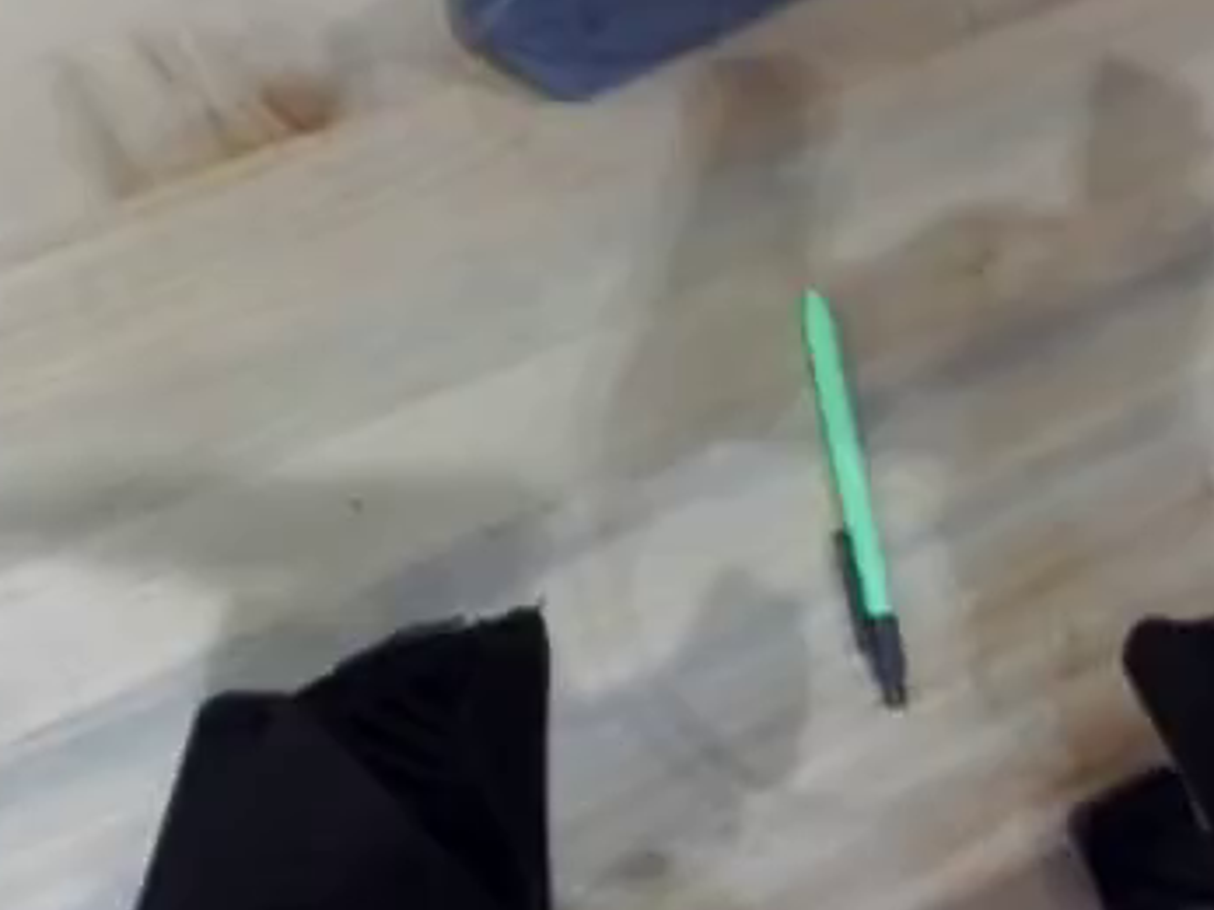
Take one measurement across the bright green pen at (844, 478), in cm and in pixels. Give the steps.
Actual span: about 14.2 cm
Endpoints: (808, 296), (890, 704)
Span in pixels = sqrt((890 - 808)^2 + (704 - 296)^2) = 416 px
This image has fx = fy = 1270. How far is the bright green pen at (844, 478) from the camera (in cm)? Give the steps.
Distance from the camera = focal length * actual span / span in pixels = 1270 * 14.2 / 416 = 43.4 cm
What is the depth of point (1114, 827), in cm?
45.1
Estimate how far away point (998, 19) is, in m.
0.456
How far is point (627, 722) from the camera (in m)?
0.420
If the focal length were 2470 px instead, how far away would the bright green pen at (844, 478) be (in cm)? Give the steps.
Distance from the camera = focal length * actual span / span in pixels = 2470 * 14.2 / 416 = 84.3 cm
